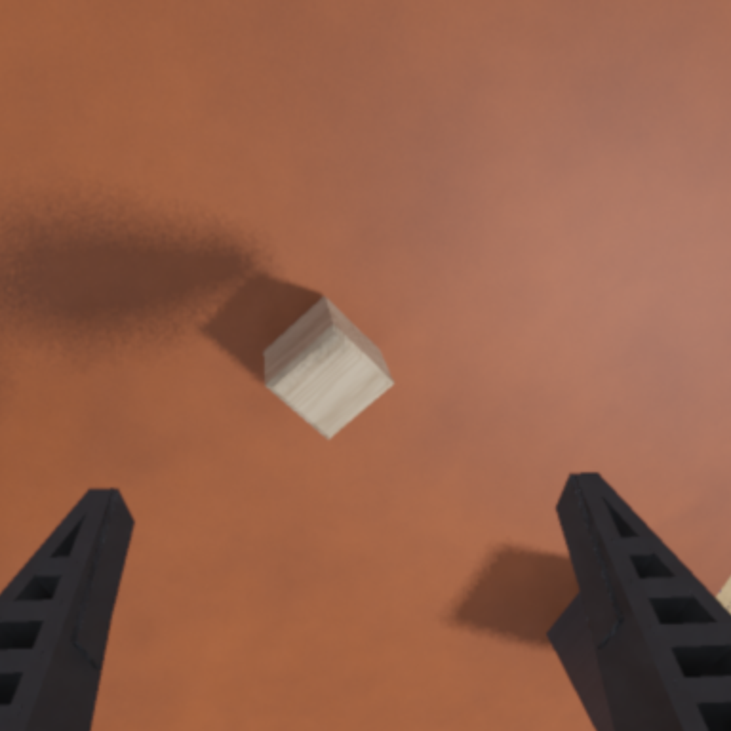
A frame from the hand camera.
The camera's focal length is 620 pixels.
farther from viewpoint point (x=80, y=193) vs point (x=353, y=690): Point (x=353, y=690)
viewer distance to the cube at pixel (x=326, y=368): 17.0 centimeters
point (x=315, y=568) depth: 23.5 centimeters
viewer distance to point (x=446, y=446): 22.0 centimeters
distant one of point (x=250, y=655), point (x=621, y=648): Point (x=250, y=655)
spatial distance point (x=621, y=648) to the cube at pixel (x=326, y=368): 9.6 centimeters
d(point (x=315, y=568), point (x=446, y=446)): 6.9 centimeters
